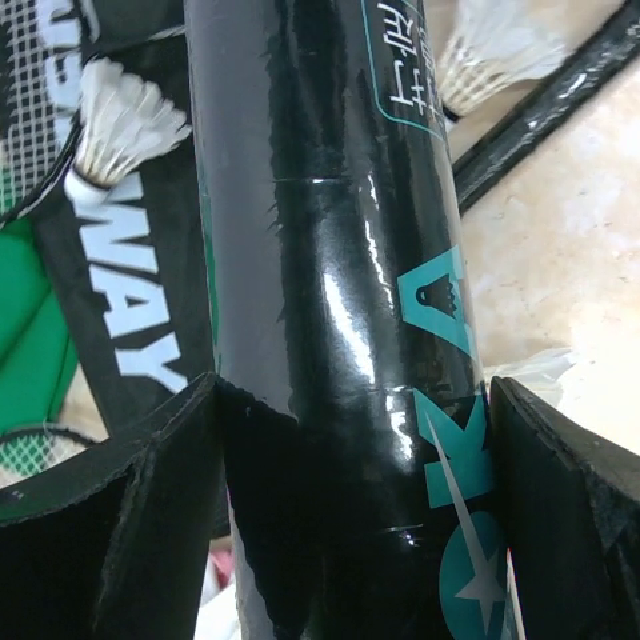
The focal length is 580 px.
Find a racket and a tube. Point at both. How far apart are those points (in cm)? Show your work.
Racket: pixel (32, 450), depth ≈ 40.6 cm
Tube: pixel (370, 543), depth ≈ 10.7 cm
Difference in the image plane ≈ 24.0 cm
Depth difference = 40.6 - 10.7 = 29.9 cm
Distance = √(difference in the image plane² + depth difference²) = √(24.0² + 29.9²) = 38.3 cm
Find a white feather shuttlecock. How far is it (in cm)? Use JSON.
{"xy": [507, 50], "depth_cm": 27.6}
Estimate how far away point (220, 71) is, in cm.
13.1
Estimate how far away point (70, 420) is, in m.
0.413
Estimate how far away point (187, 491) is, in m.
0.102
